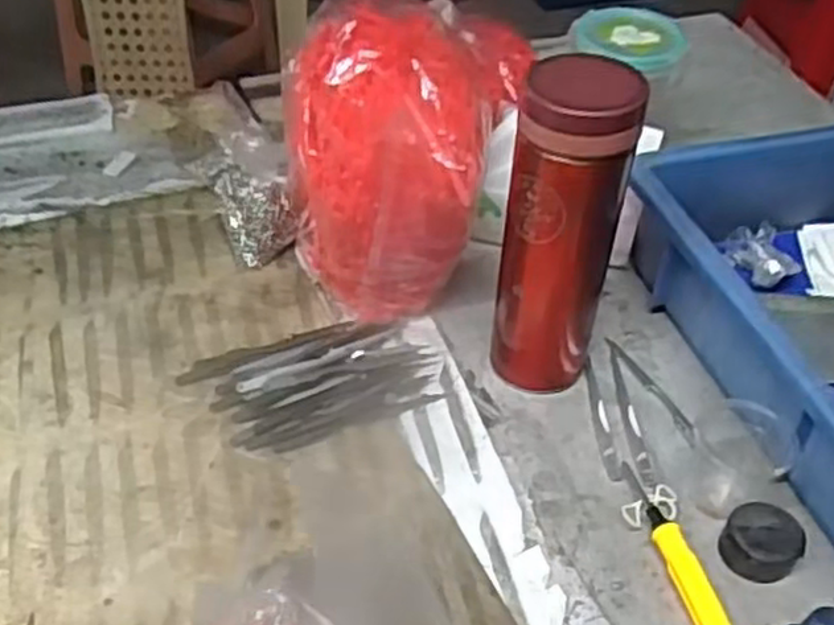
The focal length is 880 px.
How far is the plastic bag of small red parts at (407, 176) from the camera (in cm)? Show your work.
Endpoints: (399, 0), (399, 318)
Physical size ≈ 20.5 cm
Size in the image = 318 - 0 = 318 px
Depth = focal length * physical size / size in the image = 880 * 20.5 / 318 = 56.7 cm
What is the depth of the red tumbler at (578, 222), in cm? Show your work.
Endpoints: (595, 54), (514, 386)
Physical size ≈ 19.0 cm
Size in the image = sqrt((595 - 514)^2 + (386 - 54)^2) = 342 px
Depth = focal length * physical size / size in the image = 880 * 19.0 / 342 = 48.9 cm
